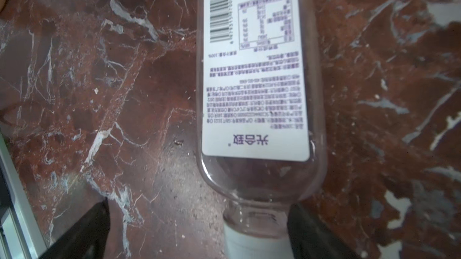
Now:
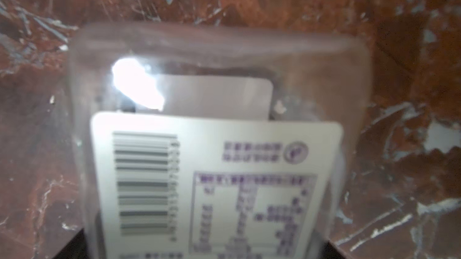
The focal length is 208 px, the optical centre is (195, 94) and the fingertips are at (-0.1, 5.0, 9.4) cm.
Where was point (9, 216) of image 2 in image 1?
[149, 138]
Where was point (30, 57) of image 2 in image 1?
[170, 46]
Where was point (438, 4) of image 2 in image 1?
out of view
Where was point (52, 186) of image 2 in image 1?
[172, 113]
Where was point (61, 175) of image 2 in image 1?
[176, 104]
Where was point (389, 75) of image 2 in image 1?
out of view
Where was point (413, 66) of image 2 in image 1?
out of view
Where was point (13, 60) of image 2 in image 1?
[164, 50]
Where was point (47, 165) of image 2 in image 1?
[171, 99]
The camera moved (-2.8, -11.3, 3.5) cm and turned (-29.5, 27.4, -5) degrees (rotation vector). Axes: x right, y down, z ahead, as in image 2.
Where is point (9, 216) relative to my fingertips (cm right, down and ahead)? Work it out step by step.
In image 1: (149, 138)
Lens distortion: small
With the camera's turn undone = (149, 138) rotated by (29.5, -27.4, 5) degrees = (15, 11)
Shift in y = 11 - 216 = -205 px
Pixels from centre = 11 - 94 = -83 px
Depth = (focal length × move down - pixels from centre × move ahead) / shift = (208 × (-11.3) - (-83) × 3.5) / (-205) = (-2350.4 - (-290.5)) / (-205) = -2059.9 / (-205) = 10.0 cm
Right of the camera ≈ -9.0 cm
Down from the camera ≈ 5.6 cm
From the fingertips = (right, down, depth) - fingertips = (-9.0, 5.6, 10.0) - (-0.1, 5.0, 9.4) = (-8.9, 0.6, 0.6) cm
Is that point where the fingertips would close? no
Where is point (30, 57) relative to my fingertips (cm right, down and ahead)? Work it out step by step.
In image 1: (170, 46)
Lens distortion: small
With the camera's turn undone = (170, 46) rotated by (29.5, -27.4, 5) degrees = (30, -144)
Shift in y = -144 - 57 = -201 px
Pixels from centre = -144 - 94 = -238 px
Depth = (focal length × move down - pixels from centre × move ahead) / shift = (208 × (-11.3) - (-238) × 3.5) / (-201) = (-2350.4 - (-833)) / (-201) = -1517.4 / (-201) = 7.5 cm
Right of the camera = (x - centre x) × depth / focal length = (30 - 195) × 7.5 / 208 = -5.9 cm
Down from the camera = (y - centre y) × depth / focal length = (57 - 94) × 7.5 / 208 = -1.3 cm
From the fingertips = (right, down, depth) - fingertips = (-5.9, -1.3, 7.5) - (-0.1, 5.0, 9.4) = (-5.8, -6.3, -1.9) cm
Is that point where the fingertips would close? no
